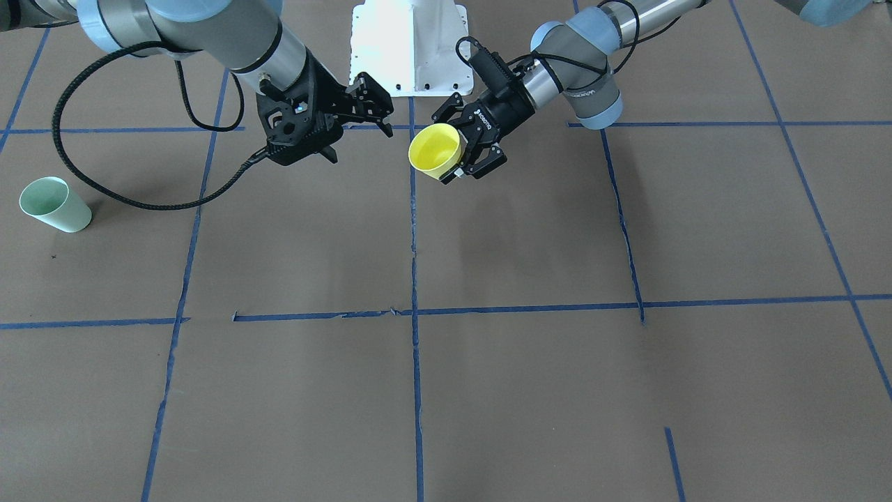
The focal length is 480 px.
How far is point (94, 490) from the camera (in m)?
0.704
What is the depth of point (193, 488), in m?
0.709
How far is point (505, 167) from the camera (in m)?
0.963
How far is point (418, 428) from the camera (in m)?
0.756
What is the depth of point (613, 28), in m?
0.676
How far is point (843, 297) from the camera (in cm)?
88.3
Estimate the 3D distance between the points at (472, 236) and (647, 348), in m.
0.363
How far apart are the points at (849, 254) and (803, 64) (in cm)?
49.1
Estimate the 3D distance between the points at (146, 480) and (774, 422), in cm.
98.2
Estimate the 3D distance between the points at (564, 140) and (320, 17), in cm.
63.2
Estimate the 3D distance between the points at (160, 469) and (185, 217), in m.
0.427
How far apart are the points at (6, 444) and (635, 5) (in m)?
1.203
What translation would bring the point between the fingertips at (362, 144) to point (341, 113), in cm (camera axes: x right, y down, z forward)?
-0.9, -1.9, -8.8
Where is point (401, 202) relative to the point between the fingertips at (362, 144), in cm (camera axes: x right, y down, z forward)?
3.4, 5.7, 23.7
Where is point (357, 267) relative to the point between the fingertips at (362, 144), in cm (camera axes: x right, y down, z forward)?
-4.0, 18.0, 18.1
